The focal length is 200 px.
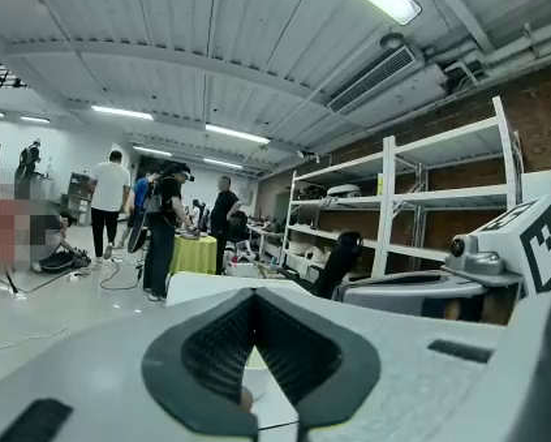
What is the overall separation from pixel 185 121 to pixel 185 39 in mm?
2360

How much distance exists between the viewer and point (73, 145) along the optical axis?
3175 millimetres

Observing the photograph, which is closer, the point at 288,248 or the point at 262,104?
the point at 262,104

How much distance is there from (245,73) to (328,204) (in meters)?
1.98

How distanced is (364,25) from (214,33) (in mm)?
1541

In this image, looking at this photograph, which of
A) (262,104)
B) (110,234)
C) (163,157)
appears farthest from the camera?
(163,157)

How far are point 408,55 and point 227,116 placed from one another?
3.22 metres

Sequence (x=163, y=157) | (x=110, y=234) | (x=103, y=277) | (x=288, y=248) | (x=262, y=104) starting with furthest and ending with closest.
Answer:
(x=163, y=157) → (x=288, y=248) → (x=262, y=104) → (x=110, y=234) → (x=103, y=277)

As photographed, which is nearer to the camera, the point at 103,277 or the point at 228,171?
the point at 103,277

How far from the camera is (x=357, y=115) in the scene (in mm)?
2383

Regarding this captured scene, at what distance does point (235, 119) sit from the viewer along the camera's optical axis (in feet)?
11.77

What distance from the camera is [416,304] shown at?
4.92 inches

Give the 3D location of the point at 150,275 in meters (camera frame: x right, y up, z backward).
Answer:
(-1.421, -0.678, -2.004)

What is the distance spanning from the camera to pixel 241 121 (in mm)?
3693

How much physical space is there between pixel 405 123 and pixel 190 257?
311.0 centimetres

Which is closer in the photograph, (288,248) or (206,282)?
(206,282)

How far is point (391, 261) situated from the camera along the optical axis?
2235 mm

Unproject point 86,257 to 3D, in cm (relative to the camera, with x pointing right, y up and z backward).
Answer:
(-255.3, -60.4, -200.7)

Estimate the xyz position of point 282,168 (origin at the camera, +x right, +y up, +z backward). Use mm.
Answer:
(196, 1426, -5288)

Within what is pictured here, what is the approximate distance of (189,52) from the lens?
5.725ft

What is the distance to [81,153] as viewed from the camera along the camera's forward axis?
329.1 centimetres

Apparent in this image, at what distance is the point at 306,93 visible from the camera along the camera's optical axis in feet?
7.70

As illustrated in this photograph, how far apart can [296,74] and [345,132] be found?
1736 millimetres
